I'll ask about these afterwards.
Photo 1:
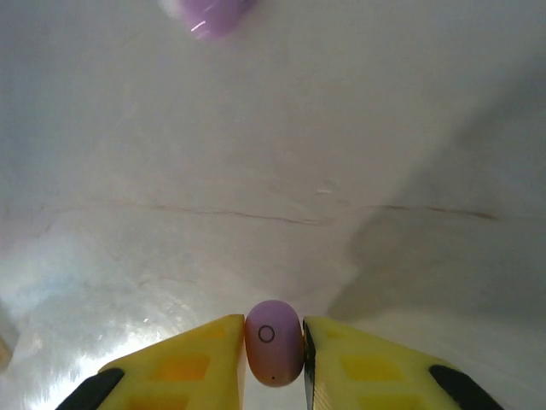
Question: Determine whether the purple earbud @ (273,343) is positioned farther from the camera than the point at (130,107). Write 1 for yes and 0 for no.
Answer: 0

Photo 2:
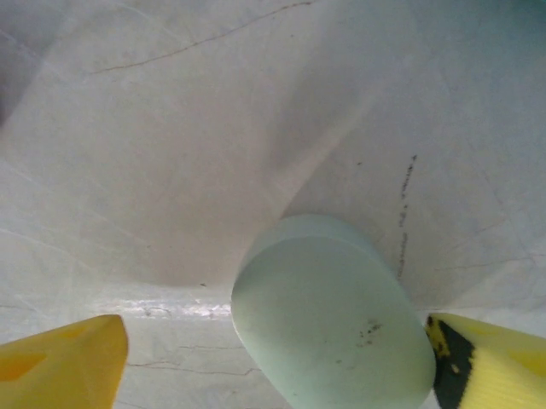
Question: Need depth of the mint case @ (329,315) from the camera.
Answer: 7.7 centimeters

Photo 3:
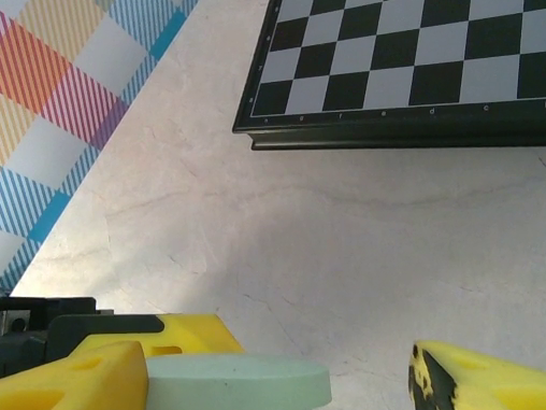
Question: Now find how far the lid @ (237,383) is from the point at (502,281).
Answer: 28.0 centimeters

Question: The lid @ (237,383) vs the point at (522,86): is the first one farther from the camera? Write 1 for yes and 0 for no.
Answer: 0

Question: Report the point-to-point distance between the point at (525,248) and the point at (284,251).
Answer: 19.9 centimeters

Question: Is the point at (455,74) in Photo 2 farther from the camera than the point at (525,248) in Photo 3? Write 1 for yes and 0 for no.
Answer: 0

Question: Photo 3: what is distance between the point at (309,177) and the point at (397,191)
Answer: 8.9 centimeters

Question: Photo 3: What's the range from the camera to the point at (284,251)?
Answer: 40.6 centimeters

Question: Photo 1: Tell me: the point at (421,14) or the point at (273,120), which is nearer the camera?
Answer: The point at (421,14)

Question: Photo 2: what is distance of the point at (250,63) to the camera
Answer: 8.8 centimeters

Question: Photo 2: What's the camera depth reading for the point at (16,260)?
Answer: 11.0 centimeters

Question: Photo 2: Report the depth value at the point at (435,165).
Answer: 9.1 centimeters

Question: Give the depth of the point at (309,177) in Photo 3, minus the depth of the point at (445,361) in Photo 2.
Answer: 33.7 centimeters

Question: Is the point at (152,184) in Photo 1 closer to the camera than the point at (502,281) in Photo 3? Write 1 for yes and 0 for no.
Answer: 1

